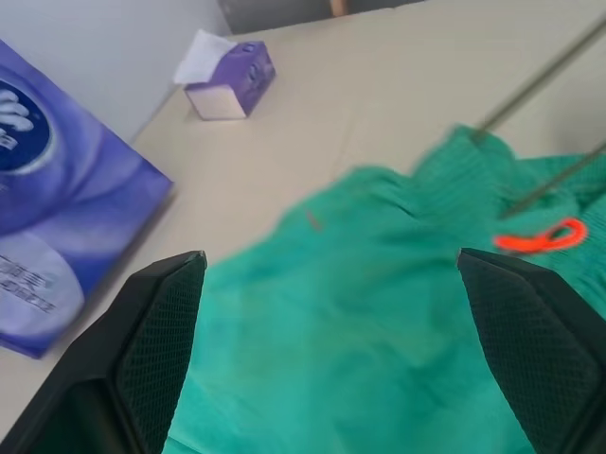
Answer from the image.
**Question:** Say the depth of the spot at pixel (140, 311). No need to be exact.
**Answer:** I'd say 0.07 m.

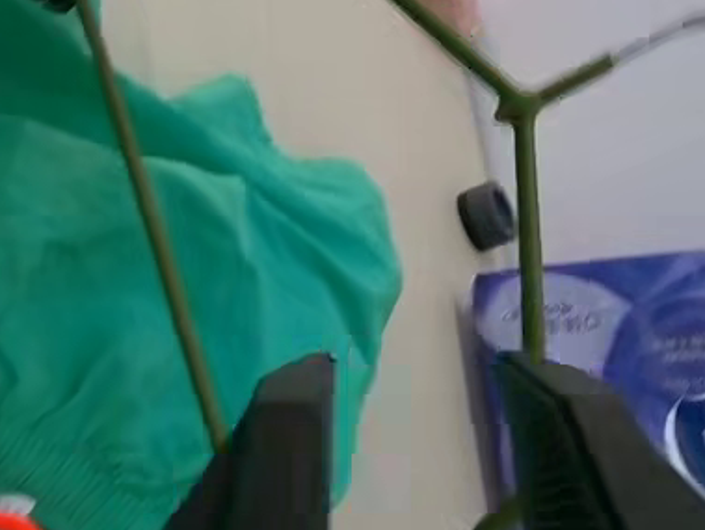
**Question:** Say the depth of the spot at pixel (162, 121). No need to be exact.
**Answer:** I'd say 0.33 m.

